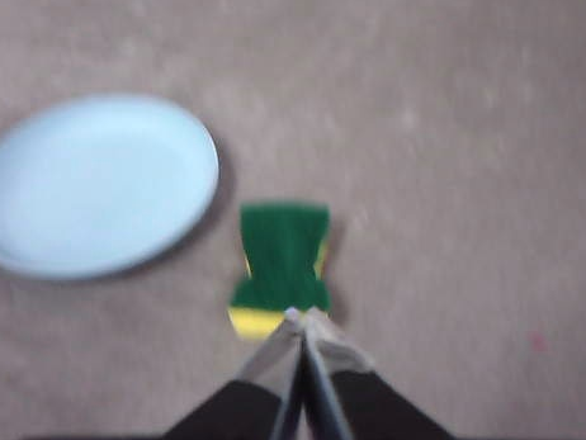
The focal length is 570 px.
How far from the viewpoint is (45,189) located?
48.0 centimetres

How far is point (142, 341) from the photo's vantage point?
402mm

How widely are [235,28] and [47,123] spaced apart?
0.24 meters

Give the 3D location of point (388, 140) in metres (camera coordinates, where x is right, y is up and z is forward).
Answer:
(0.087, 0.073, 0.518)

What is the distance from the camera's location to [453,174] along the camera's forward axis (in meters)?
0.49

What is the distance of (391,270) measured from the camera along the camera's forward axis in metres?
0.43

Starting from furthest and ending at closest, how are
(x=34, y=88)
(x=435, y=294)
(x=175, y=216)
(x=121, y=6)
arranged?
(x=121, y=6)
(x=34, y=88)
(x=175, y=216)
(x=435, y=294)

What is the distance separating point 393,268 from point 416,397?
0.329ft

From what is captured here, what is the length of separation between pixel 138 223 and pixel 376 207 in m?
0.19

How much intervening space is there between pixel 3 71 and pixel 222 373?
422mm

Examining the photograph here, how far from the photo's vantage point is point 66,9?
0.68 m

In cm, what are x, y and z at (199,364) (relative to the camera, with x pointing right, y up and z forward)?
(-6.3, -9.8, 38.9)

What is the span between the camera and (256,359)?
0.344 ft

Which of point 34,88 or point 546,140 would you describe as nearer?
point 546,140

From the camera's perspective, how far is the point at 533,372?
0.38 m

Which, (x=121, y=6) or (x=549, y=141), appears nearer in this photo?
(x=549, y=141)

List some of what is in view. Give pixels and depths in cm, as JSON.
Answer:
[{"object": "cloth", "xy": [283, 250], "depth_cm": 40.4}, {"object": "plate", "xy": [93, 184], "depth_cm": 48.4}]

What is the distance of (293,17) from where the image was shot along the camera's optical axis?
0.65 m
